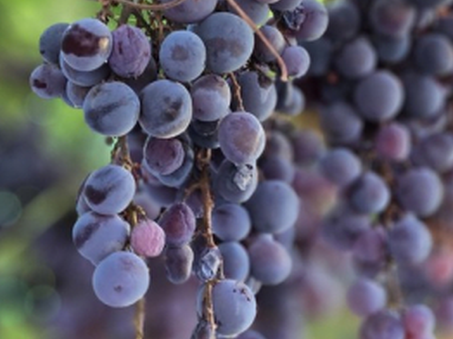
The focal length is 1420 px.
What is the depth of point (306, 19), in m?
0.397
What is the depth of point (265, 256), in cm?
41.0
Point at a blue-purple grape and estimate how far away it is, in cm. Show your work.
Location: (225, 42)
Edges: (220, 12), (230, 71)
Size in pixels = √((230 − 220)² + (71 − 12)²) = 60 px
Actual size ≈ 1.5 cm
Depth = focal length × actual size ÷ size in pixels = 1420 × 1.5 ÷ 60 = 35.5 cm
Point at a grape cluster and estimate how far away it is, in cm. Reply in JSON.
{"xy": [405, 142], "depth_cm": 46.8}
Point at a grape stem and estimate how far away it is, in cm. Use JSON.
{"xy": [242, 14], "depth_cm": 35.6}
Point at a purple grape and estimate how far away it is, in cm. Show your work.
Location: (232, 307)
Edges: (222, 281), (241, 332)
Size in pixels = √((241 − 222)² + (332 − 281)²) = 54 px
Actual size ≈ 1.4 cm
Depth = focal length × actual size ÷ size in pixels = 1420 × 1.4 ÷ 54 = 36.8 cm
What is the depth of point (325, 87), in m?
0.471
